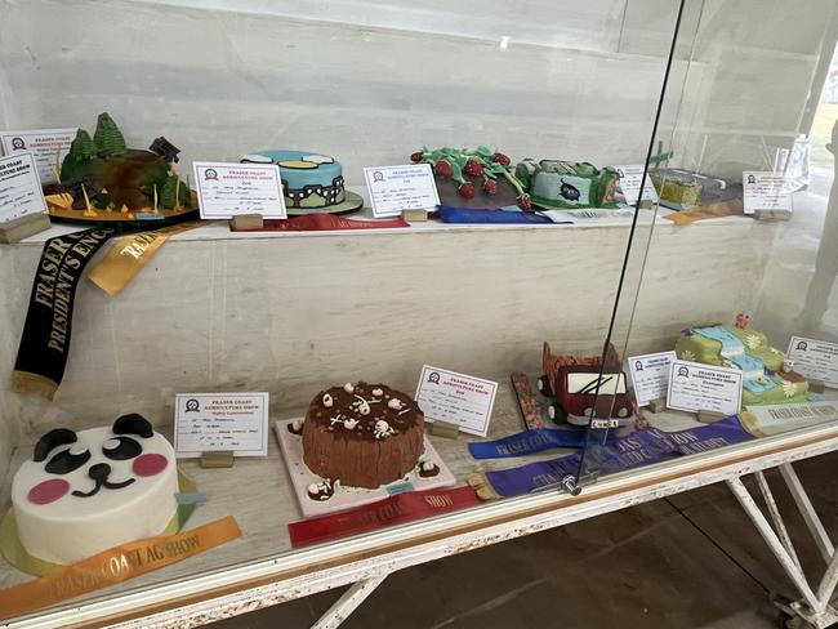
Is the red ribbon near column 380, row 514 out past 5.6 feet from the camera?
No.

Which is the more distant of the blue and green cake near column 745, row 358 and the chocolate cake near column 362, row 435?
The blue and green cake.

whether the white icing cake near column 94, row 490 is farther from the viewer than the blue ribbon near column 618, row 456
No.

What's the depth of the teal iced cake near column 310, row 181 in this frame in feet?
About 5.2 feet.

